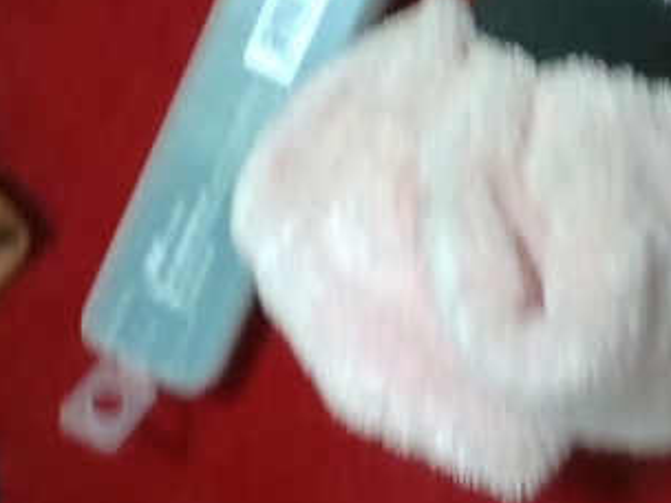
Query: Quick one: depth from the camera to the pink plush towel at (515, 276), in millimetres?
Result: Maybe 216 mm.
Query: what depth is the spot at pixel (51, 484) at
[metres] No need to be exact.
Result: Maybe 0.35 m.
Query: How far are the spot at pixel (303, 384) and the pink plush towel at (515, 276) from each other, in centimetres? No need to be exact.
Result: Around 12 cm, point to point.
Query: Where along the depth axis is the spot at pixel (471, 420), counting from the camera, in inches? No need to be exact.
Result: I'd say 10 in.
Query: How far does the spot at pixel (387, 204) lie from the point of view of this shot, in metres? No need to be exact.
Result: 0.24 m.
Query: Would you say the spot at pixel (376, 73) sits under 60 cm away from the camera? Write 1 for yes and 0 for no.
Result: 1
